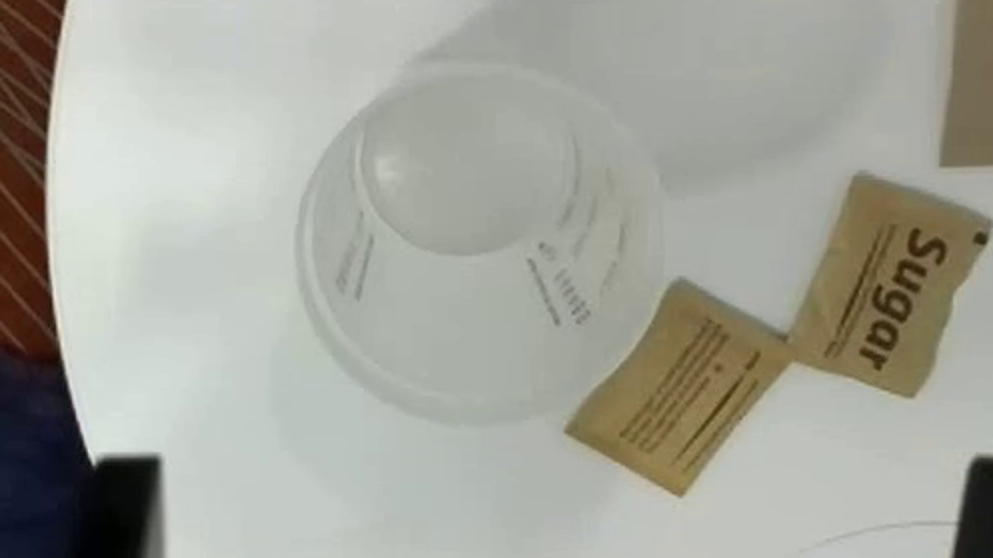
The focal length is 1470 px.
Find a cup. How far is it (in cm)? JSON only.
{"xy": [480, 253], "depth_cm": 47.6}
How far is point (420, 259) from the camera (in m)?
0.478
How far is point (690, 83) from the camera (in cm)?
45.3
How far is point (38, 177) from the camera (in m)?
0.752
